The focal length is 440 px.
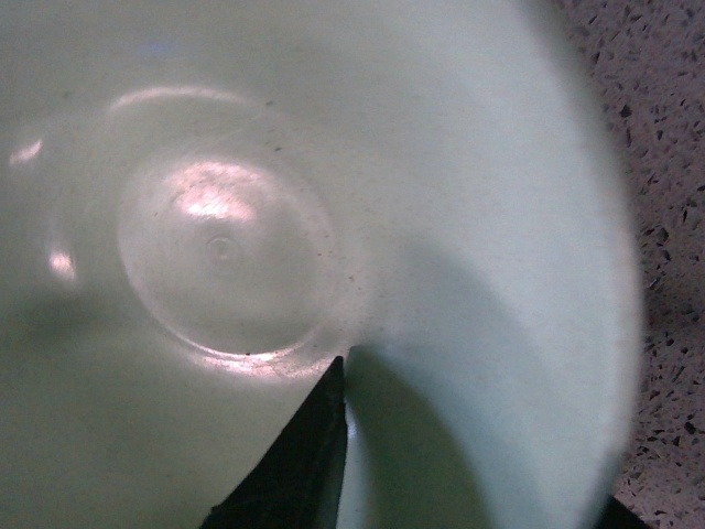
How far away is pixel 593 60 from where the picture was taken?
103 millimetres

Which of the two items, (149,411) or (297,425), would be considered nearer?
(297,425)

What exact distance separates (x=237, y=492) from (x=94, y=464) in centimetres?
7.5

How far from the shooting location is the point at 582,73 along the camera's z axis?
103mm

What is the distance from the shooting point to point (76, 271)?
11.3 centimetres

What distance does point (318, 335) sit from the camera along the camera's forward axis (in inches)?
4.30

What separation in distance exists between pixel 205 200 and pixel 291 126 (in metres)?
0.028

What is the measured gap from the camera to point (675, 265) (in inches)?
4.07

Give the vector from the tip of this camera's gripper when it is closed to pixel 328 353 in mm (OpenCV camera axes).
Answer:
(-14, -2, 8)

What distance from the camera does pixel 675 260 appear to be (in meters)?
0.103

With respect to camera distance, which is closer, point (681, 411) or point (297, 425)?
point (297, 425)

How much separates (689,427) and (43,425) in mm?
162

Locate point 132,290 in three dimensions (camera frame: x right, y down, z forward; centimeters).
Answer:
(-5.8, 0.5, 11.5)

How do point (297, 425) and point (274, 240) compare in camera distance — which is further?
point (274, 240)

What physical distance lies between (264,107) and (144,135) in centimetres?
3.2

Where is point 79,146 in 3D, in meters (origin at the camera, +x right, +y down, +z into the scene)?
(-0.067, -0.030, 0.107)

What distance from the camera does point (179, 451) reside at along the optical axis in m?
0.115

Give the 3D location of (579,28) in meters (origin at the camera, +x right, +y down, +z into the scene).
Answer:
(0.054, -0.057, 0.103)

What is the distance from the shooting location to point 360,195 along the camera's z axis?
10.0 cm

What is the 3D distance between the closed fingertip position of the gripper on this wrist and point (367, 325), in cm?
1.1

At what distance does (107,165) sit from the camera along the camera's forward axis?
0.108m

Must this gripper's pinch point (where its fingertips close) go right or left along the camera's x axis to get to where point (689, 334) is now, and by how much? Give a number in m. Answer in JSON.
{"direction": "right", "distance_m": 0.073}

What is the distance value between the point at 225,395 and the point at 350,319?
40 millimetres

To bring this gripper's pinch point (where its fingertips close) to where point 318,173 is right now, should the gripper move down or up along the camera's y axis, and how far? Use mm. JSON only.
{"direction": "up", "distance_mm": 45}

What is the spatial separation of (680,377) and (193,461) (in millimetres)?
124
